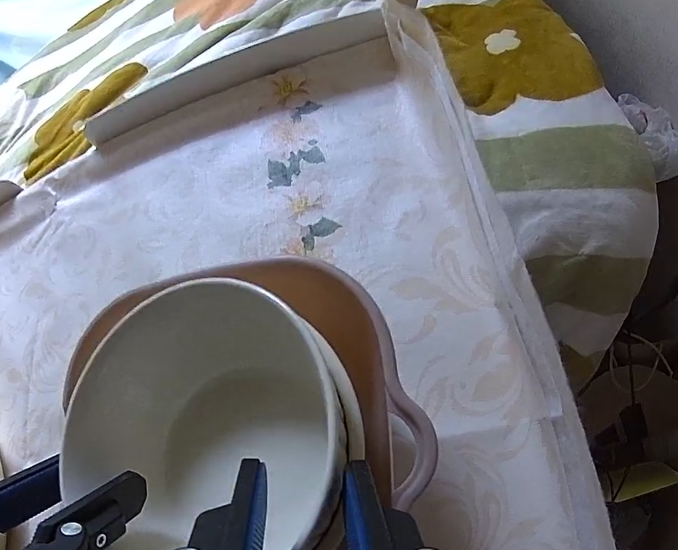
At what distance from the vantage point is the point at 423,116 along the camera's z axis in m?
0.241

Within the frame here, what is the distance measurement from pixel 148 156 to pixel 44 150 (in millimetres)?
585

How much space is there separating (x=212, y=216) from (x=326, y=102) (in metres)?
0.104

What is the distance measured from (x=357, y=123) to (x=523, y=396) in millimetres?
179

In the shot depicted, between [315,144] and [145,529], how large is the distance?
0.221 meters

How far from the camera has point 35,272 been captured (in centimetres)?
29.5

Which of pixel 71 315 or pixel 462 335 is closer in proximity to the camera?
pixel 462 335

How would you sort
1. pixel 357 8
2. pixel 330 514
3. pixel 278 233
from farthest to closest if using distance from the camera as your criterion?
pixel 357 8, pixel 278 233, pixel 330 514

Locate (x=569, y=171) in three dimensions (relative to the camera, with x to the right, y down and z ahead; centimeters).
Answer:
(22.8, -11.2, 39.5)

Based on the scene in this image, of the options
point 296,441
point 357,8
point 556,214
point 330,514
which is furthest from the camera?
point 357,8

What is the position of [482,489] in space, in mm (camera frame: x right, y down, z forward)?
(62, 86, 163)

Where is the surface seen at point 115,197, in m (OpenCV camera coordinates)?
(-0.161, -0.063, 0.296)

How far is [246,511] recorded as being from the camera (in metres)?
0.081

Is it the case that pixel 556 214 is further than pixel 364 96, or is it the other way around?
pixel 556 214

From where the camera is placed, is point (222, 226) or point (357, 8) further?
point (357, 8)

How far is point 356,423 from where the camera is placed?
116mm

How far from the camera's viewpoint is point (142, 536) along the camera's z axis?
12.3cm

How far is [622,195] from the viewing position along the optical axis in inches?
14.88

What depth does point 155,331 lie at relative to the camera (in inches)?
5.51

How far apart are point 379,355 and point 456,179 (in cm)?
12.2

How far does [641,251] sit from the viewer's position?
1.293 ft

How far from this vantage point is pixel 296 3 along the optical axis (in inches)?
25.61

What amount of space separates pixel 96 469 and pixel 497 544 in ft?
0.525
